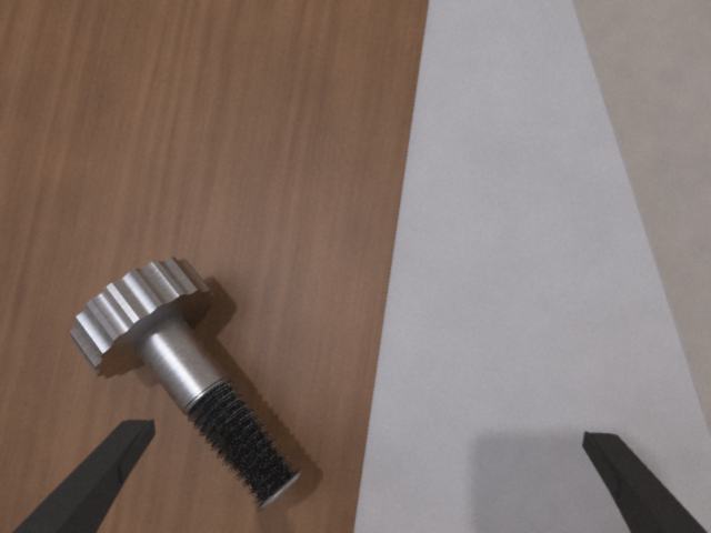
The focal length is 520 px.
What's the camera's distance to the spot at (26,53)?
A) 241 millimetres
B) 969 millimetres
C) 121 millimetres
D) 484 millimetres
A)
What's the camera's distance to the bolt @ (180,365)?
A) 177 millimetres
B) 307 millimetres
A)
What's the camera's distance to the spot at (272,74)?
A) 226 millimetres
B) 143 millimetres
A)
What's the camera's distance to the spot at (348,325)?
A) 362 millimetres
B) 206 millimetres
B)
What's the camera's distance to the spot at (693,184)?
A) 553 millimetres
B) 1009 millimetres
B)
